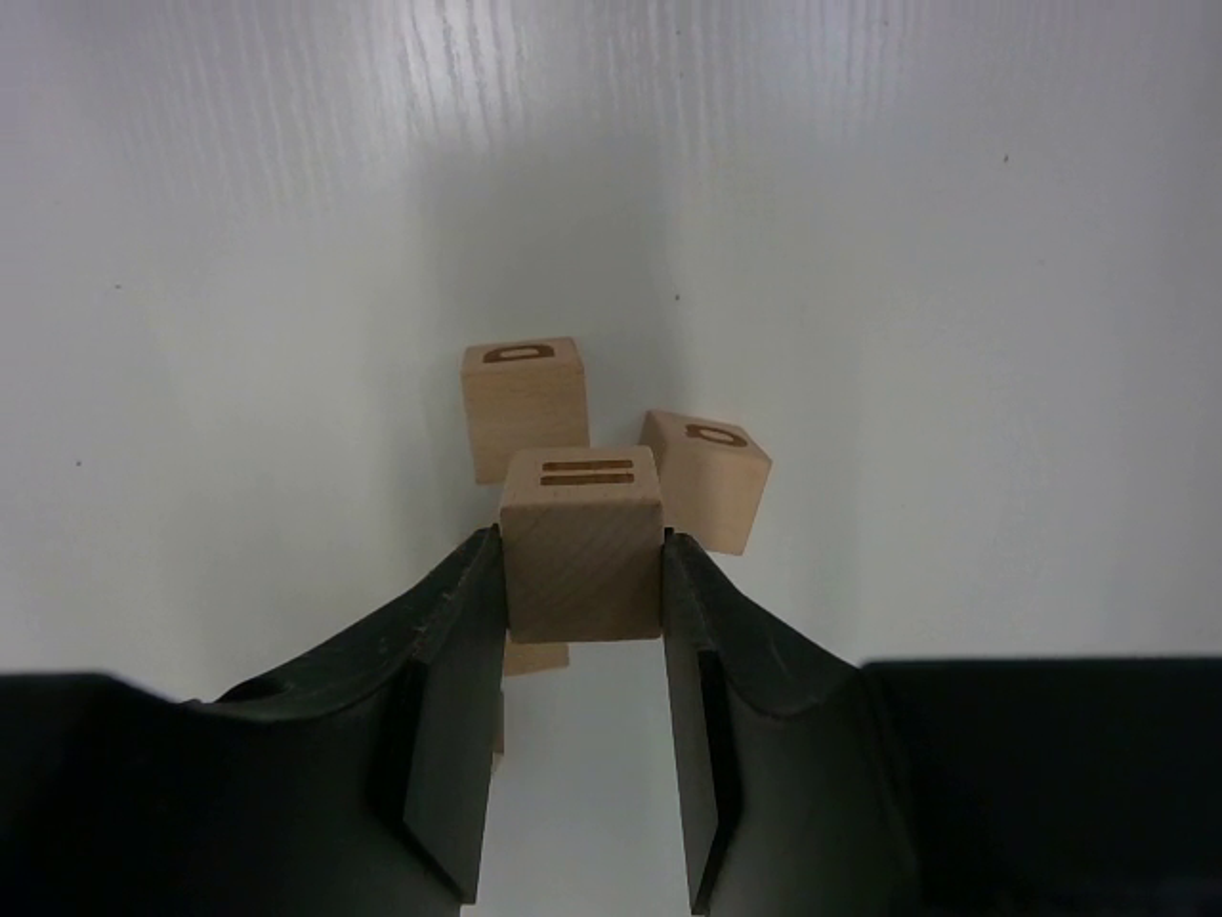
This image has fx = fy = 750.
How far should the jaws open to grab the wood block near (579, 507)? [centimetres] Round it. Just about 3 centimeters.
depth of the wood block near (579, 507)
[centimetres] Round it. Its depth is about 13 centimeters.
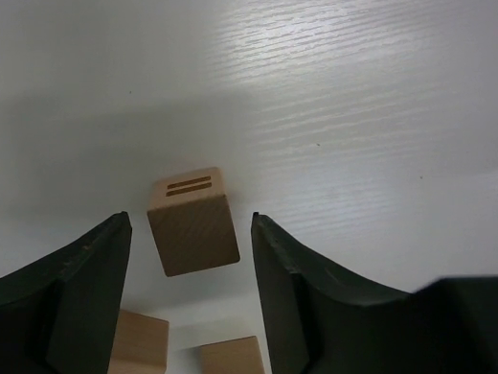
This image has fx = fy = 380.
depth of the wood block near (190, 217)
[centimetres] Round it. Its depth is about 13 centimeters.
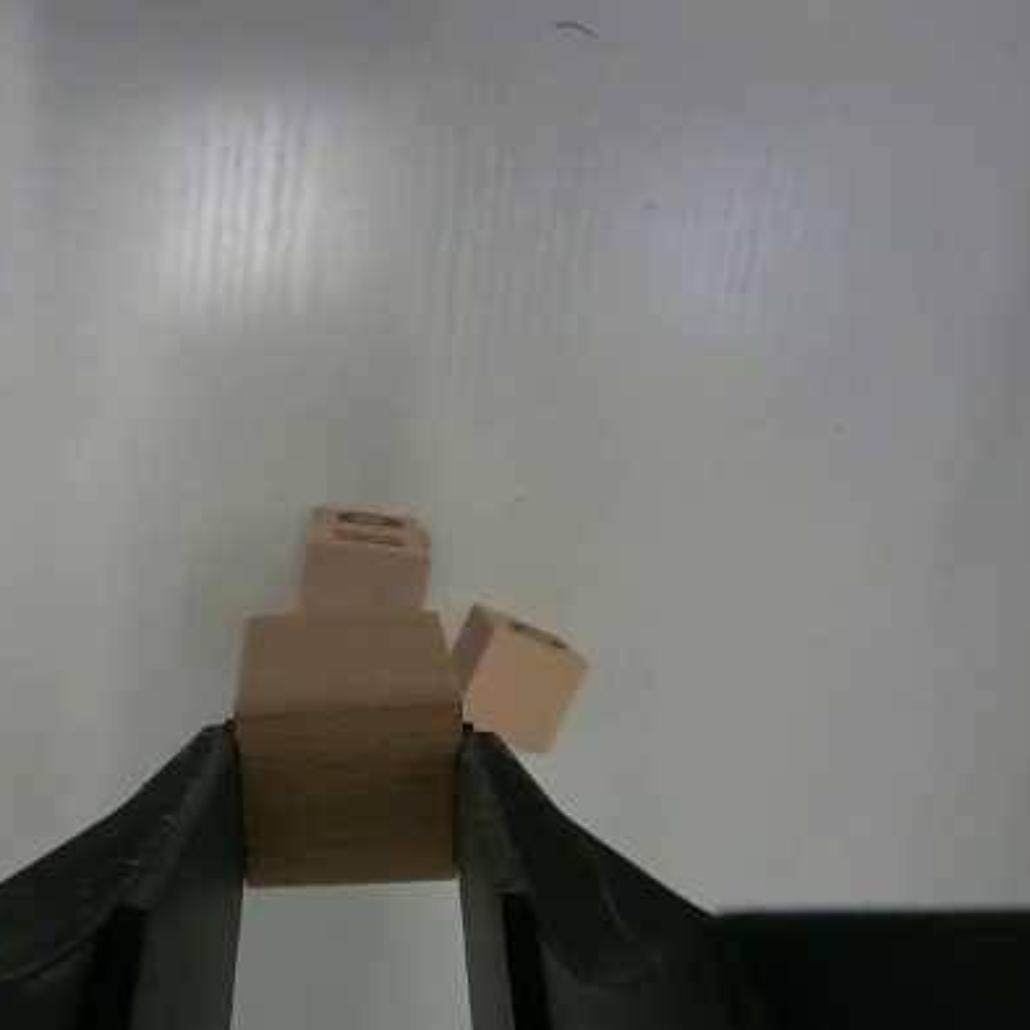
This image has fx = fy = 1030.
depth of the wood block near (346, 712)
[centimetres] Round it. Its depth is about 13 centimeters.
